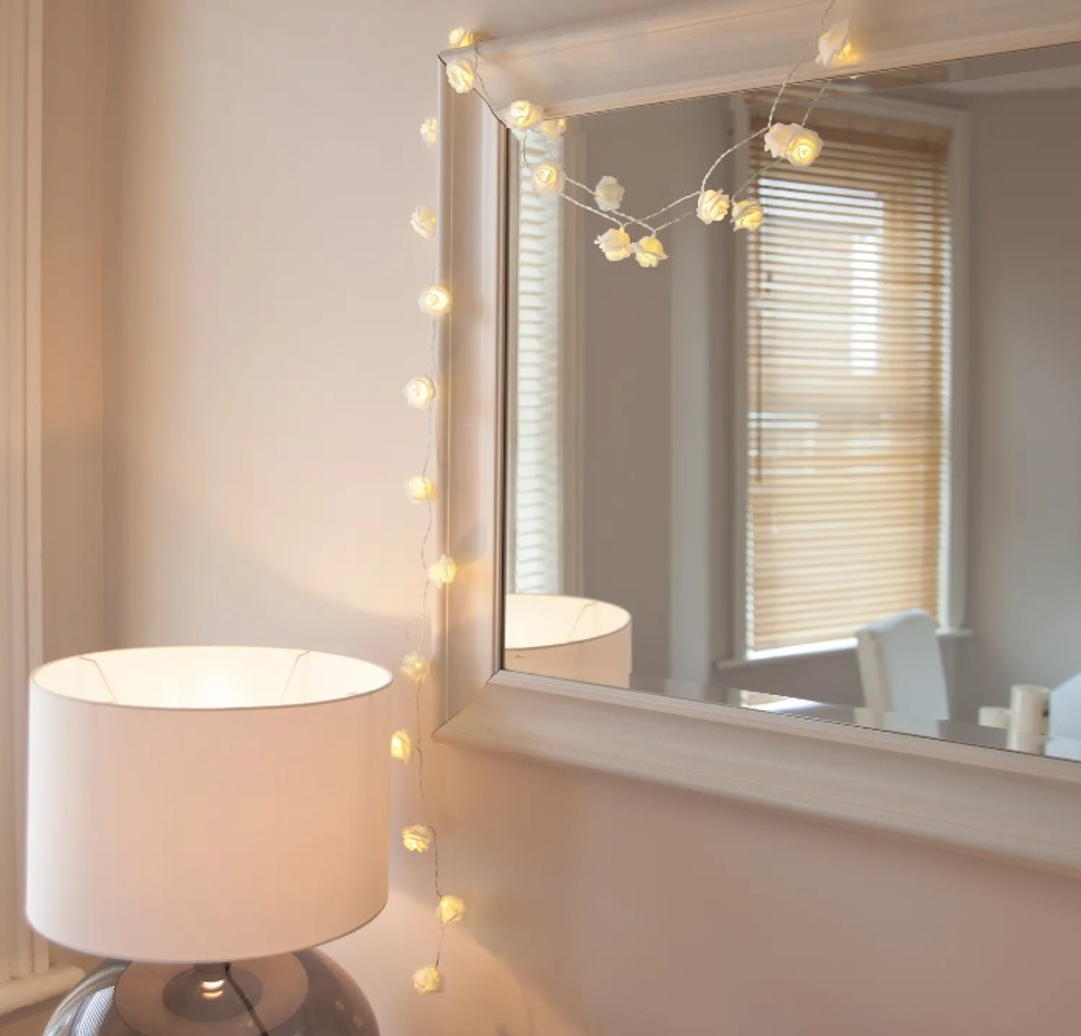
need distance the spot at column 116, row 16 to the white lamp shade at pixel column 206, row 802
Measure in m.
Somewhere around 1.2 m.
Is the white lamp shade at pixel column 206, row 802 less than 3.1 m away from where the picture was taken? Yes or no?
yes
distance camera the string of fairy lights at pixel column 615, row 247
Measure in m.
The camera is 2.1 m from the string of fairy lights at pixel column 615, row 247.
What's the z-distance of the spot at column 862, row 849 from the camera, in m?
Maybe 2.0 m.
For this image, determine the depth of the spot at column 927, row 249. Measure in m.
1.9 m, roughly.
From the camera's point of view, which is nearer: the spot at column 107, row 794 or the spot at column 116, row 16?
It looks like the spot at column 107, row 794 is nearer.
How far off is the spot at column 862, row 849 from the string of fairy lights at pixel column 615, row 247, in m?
About 0.7 m, straight-line.
